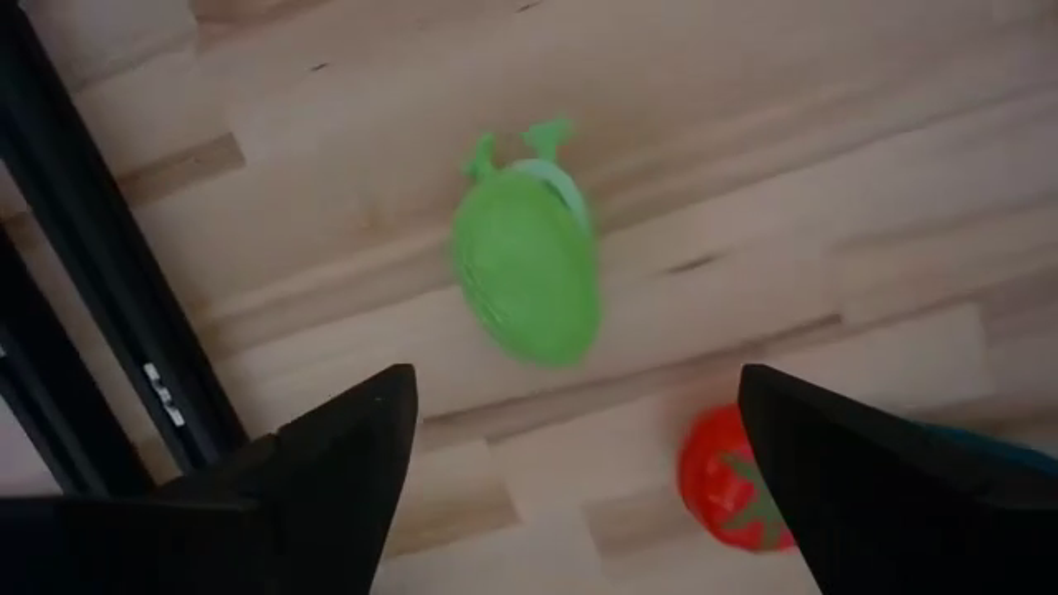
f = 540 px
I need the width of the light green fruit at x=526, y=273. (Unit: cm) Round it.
5 centimetres
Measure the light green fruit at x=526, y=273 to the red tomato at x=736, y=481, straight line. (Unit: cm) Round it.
10 centimetres
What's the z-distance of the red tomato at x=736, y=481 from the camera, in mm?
185 millimetres
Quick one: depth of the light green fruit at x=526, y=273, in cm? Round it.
18 centimetres
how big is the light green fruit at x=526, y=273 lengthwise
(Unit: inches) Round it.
3 inches
